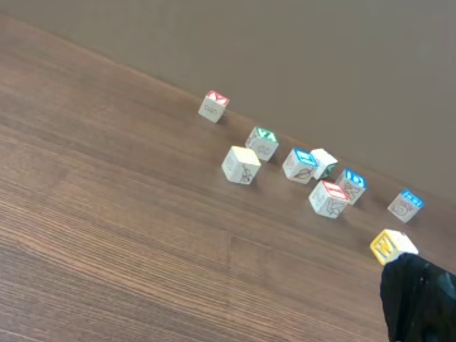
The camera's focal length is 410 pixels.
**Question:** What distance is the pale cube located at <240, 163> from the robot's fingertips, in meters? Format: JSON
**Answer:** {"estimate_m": 0.368}

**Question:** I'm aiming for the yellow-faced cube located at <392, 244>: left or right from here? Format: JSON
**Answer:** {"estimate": "right"}

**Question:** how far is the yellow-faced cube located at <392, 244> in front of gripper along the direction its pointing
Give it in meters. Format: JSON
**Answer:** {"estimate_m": 0.276}

